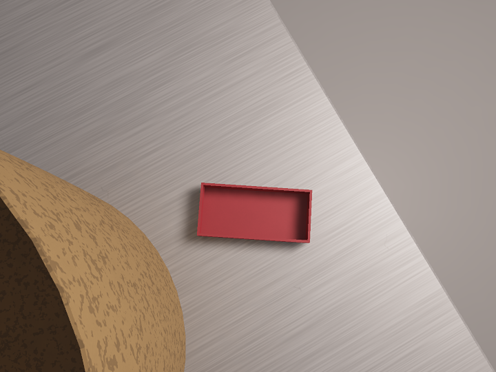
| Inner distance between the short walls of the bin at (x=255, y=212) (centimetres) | 7.4 |
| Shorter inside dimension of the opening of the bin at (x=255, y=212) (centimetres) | 3.3 |
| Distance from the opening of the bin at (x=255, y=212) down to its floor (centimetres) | 1.1 |
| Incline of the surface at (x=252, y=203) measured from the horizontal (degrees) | 0 |
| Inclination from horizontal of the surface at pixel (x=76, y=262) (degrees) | 90 |
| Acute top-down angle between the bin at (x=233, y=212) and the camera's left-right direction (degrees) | 4 |
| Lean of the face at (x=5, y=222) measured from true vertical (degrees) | 90 |
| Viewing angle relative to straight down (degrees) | 8 |
